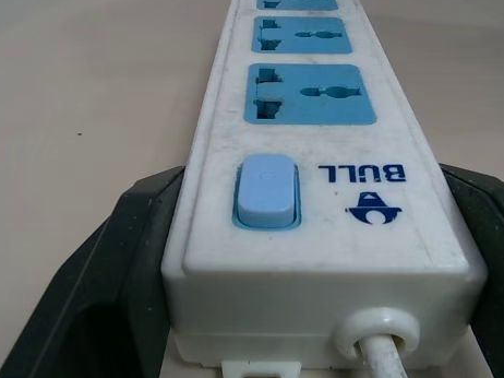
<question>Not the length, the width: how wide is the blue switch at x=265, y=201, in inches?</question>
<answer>0.4 inches</answer>
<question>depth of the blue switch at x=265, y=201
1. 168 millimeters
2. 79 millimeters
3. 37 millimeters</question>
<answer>2</answer>
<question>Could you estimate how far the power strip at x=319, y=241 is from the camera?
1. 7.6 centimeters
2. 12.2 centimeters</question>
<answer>1</answer>
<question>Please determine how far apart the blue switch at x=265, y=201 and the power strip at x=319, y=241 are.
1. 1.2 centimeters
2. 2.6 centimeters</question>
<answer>1</answer>
